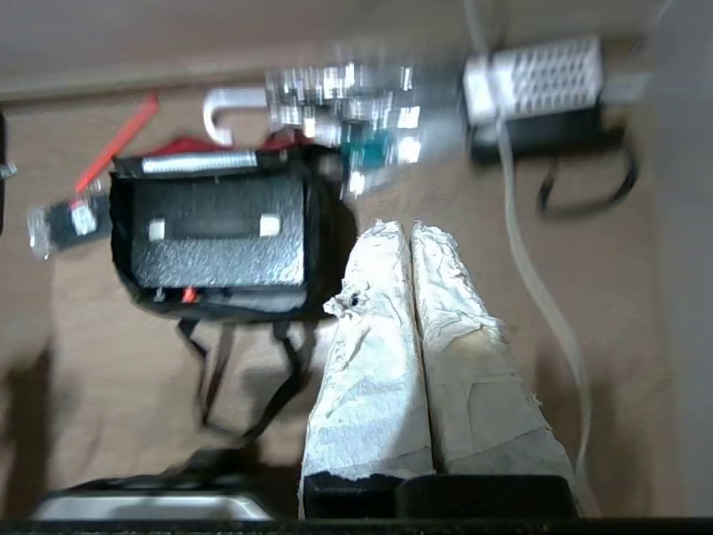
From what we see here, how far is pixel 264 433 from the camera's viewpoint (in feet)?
2.646

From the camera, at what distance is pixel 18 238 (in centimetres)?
91.4

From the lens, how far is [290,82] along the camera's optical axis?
81.5cm

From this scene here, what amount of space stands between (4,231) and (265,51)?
1.966ft

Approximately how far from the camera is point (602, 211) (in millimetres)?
758

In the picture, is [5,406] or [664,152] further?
[5,406]

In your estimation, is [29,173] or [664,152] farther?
[29,173]

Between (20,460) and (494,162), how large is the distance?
0.958m

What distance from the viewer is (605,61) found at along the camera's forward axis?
30.11 inches

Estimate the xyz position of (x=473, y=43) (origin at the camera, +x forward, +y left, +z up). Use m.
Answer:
(0.751, -0.179, 0.344)

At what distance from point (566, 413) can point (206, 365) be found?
1.911ft

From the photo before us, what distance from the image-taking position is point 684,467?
703 mm

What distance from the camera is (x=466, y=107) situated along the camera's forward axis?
73.5 centimetres

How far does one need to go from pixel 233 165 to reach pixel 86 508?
454 millimetres

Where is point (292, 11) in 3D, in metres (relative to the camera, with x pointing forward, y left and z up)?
(0.676, 0.088, 0.351)

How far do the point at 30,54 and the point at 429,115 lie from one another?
632 millimetres

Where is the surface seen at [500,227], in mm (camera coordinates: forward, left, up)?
(780, -228, 63)

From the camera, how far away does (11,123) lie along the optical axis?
945mm

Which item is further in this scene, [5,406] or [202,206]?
[5,406]

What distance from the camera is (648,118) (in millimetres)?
758

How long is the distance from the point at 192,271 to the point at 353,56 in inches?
16.12
